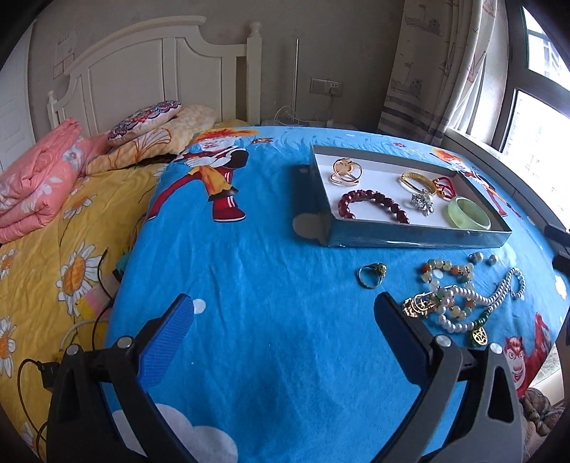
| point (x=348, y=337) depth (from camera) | 0.137 m. |
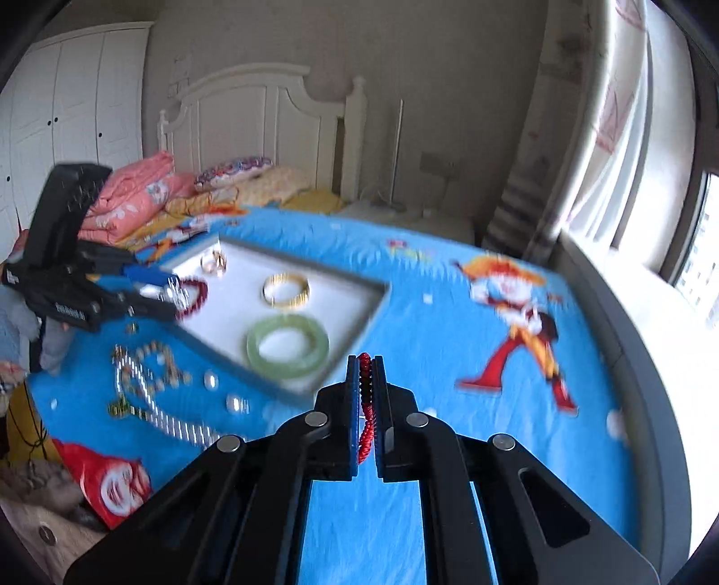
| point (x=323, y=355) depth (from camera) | 0.244 m. |
